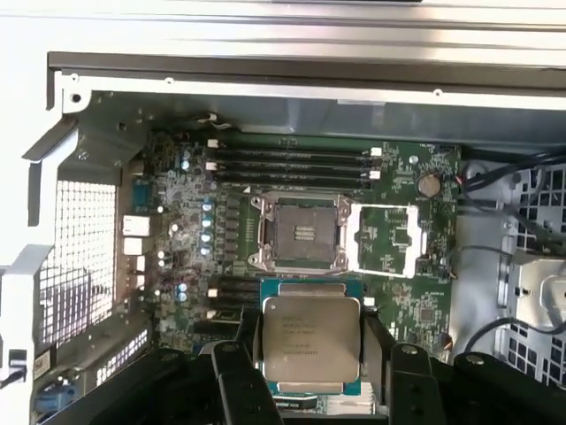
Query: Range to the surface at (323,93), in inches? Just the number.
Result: 7.1
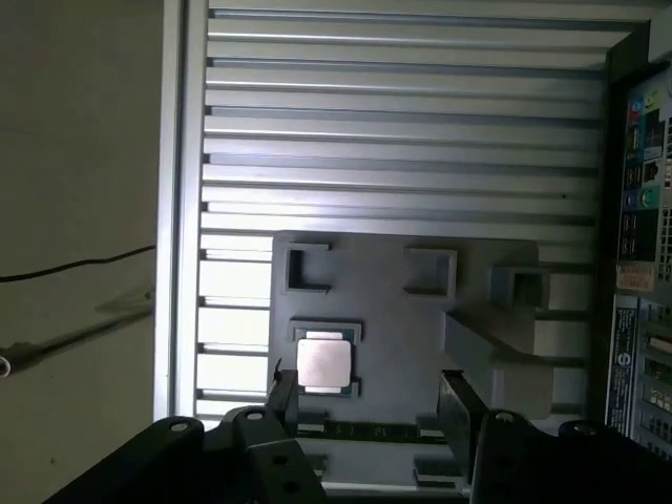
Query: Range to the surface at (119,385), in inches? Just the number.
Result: 47.0
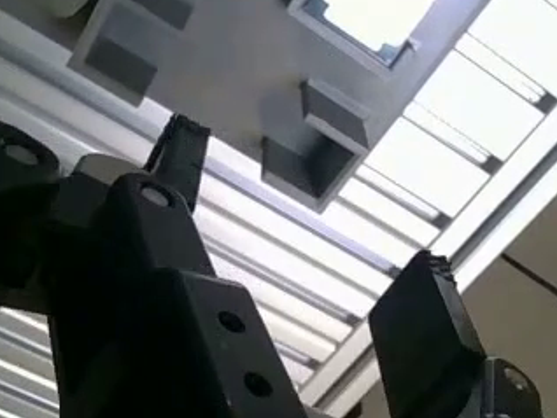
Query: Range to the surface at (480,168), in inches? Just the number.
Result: 14.0
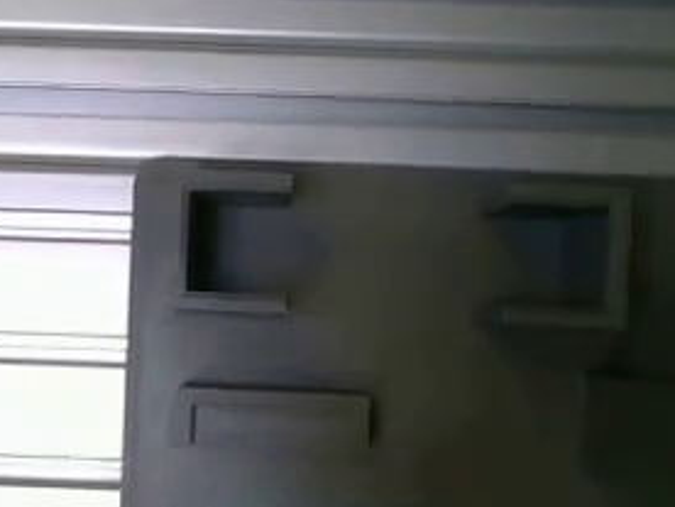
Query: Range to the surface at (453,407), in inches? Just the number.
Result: 12.1
